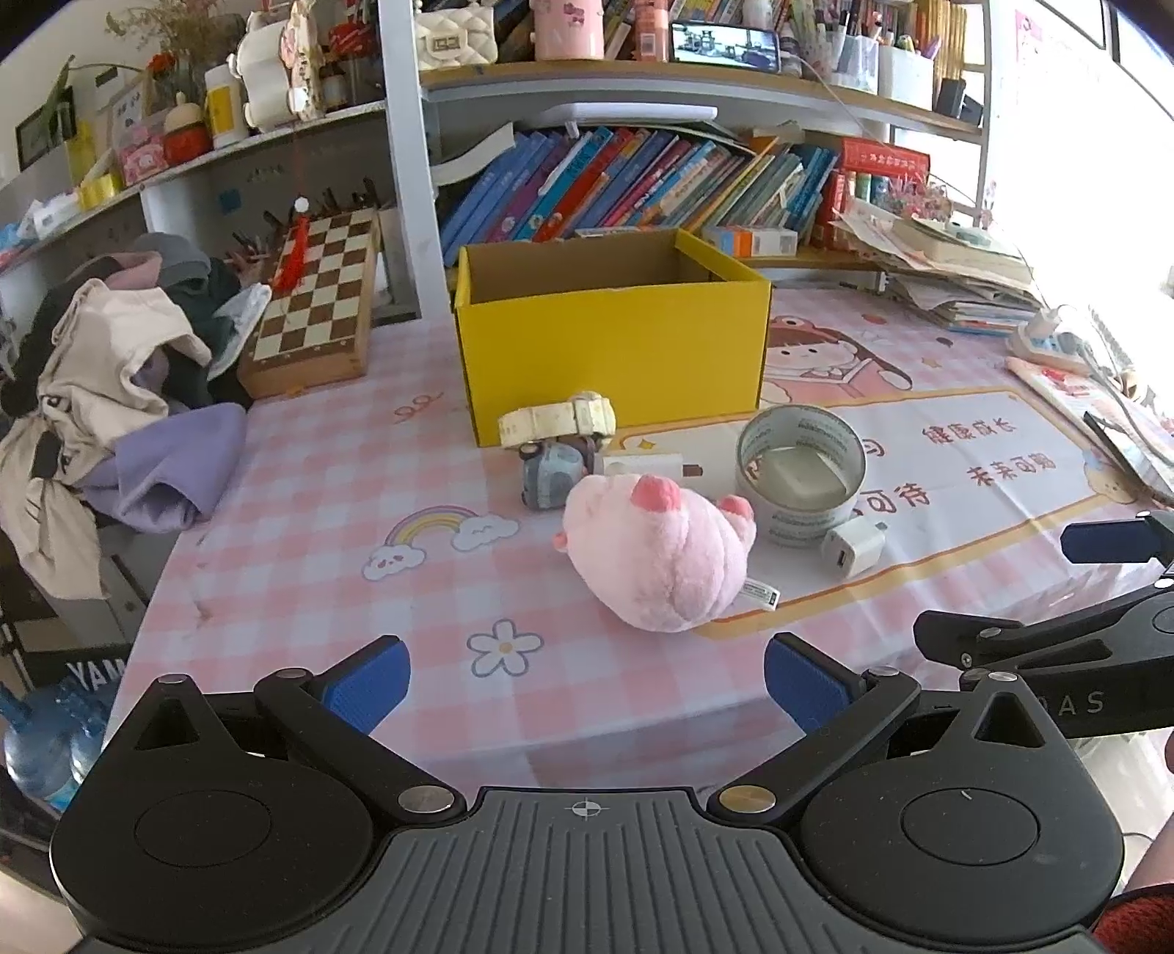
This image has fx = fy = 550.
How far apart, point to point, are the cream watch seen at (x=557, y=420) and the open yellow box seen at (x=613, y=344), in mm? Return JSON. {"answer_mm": 85}
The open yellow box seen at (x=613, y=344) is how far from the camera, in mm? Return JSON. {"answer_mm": 386}
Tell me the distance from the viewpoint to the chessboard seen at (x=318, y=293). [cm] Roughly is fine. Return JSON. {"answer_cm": 54}
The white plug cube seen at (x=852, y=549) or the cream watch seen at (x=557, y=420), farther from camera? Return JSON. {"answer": "cream watch"}
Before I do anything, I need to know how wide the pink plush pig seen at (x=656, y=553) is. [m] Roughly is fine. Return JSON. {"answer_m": 0.09}
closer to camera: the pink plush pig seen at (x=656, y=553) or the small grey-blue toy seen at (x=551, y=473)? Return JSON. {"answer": "pink plush pig"}
